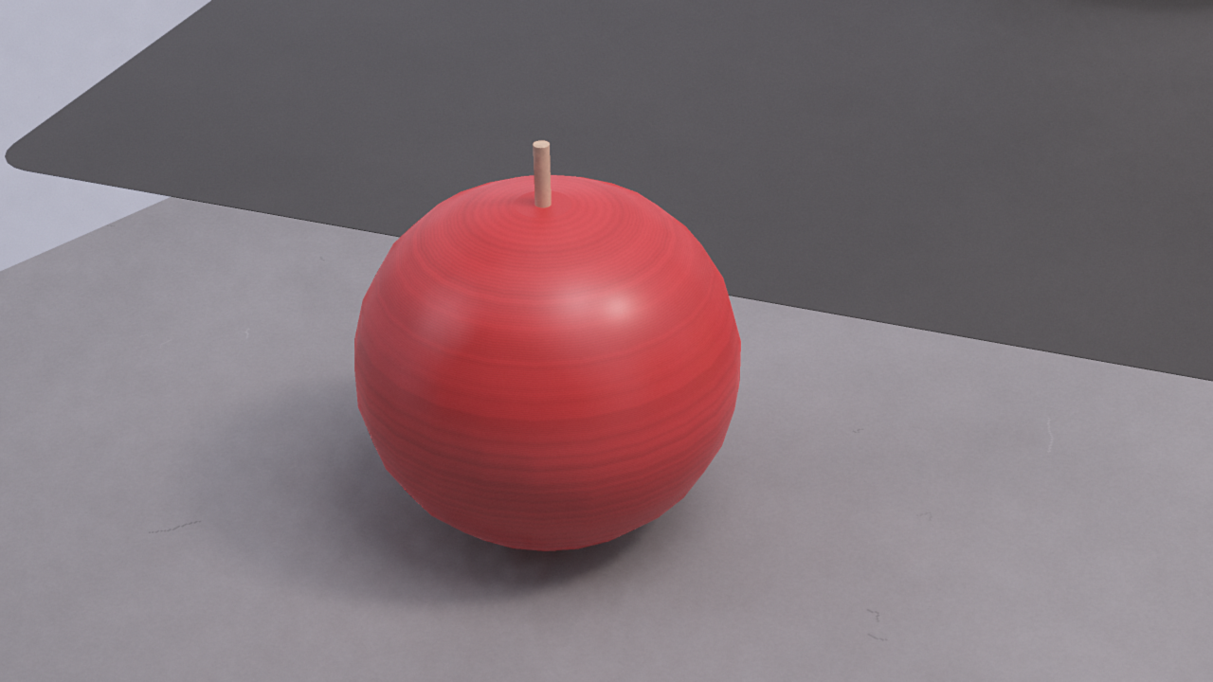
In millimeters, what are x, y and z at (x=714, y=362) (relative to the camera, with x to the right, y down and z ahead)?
(16, 3, 298)

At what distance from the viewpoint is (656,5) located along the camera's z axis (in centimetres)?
51.1

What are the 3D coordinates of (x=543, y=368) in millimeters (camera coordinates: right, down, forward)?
(-9, 4, 284)

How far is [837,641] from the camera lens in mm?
299

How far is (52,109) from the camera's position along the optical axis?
7.735 feet

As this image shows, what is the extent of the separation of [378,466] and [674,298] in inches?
2.88

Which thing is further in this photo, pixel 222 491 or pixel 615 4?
pixel 615 4

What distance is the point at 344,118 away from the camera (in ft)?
1.494

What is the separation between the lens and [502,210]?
29.8 centimetres

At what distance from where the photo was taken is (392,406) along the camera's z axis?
0.295 metres

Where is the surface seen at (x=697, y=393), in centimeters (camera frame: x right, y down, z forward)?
(1.4, 0.8, 29.5)

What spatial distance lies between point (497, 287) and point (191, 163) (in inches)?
6.73

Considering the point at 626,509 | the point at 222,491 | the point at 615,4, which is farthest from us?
the point at 615,4

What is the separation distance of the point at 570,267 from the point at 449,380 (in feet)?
0.080

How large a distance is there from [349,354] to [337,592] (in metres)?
0.070

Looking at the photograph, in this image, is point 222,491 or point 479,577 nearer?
point 479,577

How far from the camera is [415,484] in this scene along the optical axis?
30.1 cm

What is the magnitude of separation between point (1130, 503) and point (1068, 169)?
0.400 ft

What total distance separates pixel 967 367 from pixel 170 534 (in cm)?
14.7

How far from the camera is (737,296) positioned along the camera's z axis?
1.266 feet

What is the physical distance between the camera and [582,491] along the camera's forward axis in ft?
0.954

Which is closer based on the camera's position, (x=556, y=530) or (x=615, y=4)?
(x=556, y=530)

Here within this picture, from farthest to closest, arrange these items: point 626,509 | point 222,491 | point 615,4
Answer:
point 615,4
point 222,491
point 626,509
